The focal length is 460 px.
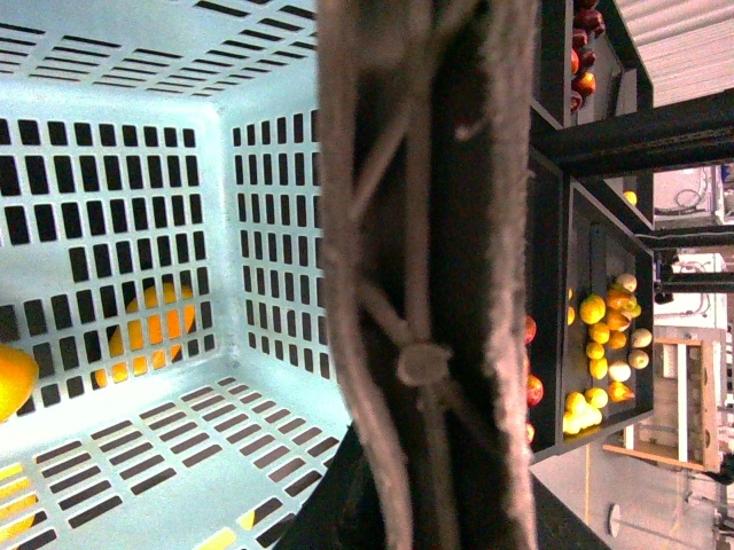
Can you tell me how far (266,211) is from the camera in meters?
0.31

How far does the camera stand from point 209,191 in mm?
325

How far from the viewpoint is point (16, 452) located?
264 mm

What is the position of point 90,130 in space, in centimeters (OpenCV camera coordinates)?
(-16.3, -8.9, 26.7)

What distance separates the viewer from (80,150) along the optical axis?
0.870ft

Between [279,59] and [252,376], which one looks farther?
[252,376]

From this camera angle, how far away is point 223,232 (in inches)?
13.21

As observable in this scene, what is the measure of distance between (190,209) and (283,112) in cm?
9.8

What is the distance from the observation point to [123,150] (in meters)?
0.28

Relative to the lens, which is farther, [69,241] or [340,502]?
[69,241]

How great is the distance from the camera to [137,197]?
0.29 meters

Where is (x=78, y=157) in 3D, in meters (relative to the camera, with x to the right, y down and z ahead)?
(-0.169, -0.072, 0.266)

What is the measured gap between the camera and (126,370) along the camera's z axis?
304 mm

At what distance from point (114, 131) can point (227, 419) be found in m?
0.19

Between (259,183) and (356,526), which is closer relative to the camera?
(356,526)

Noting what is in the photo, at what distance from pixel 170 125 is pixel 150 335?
5.56 inches

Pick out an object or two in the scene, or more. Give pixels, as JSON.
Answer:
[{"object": "handle", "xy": [430, 276]}]

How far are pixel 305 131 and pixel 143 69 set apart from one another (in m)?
0.09
